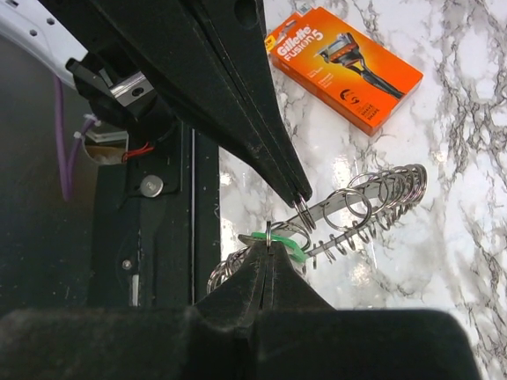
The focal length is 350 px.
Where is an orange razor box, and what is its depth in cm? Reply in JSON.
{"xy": [337, 62], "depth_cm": 44.8}
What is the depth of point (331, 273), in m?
0.394
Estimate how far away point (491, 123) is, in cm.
42.9
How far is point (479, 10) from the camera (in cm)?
47.9
